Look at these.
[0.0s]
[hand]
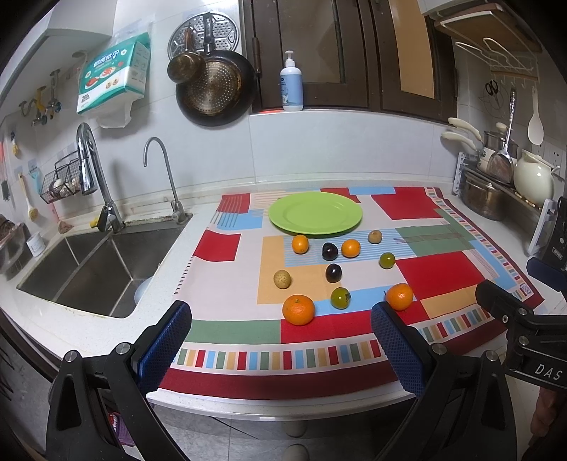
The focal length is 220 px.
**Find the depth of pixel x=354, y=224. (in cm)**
43.1 cm

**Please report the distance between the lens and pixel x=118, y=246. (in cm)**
59.4 cm

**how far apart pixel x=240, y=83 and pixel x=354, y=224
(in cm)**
43.7 cm

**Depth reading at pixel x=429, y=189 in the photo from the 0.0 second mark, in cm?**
59.5 cm

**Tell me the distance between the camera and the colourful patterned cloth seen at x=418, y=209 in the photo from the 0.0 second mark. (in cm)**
51.5 cm

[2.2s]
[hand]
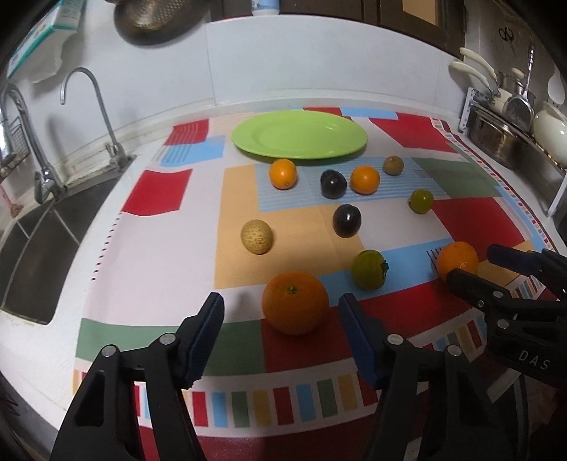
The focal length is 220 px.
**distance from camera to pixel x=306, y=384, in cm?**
11.2 cm

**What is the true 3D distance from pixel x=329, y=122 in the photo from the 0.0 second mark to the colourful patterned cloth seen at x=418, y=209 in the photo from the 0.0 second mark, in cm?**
34.6 cm

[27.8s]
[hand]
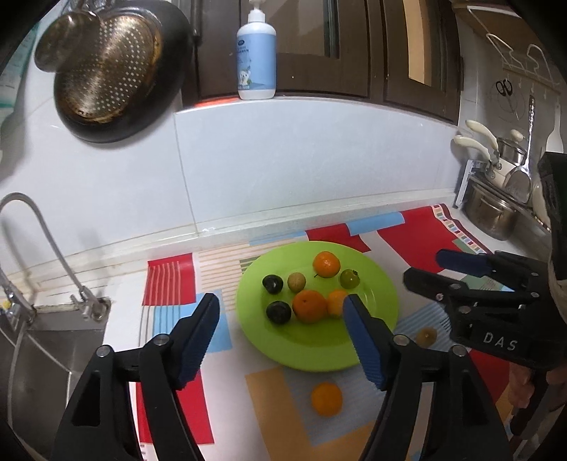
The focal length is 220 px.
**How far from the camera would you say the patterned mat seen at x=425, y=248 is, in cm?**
37.2 cm

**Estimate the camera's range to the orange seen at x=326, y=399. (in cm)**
16.1 cm

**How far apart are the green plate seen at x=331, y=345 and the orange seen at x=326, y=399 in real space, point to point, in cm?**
7.2 cm

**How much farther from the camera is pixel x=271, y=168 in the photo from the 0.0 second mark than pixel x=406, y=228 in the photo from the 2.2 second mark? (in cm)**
41.6 cm

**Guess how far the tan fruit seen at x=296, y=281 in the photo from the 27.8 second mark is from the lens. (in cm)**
28.9 cm

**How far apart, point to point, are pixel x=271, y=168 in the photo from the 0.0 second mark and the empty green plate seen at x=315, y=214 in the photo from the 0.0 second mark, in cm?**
20.6 cm

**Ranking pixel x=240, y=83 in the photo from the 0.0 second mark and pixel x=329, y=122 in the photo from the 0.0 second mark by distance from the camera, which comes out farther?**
Pixel x=329, y=122 in the photo from the 0.0 second mark

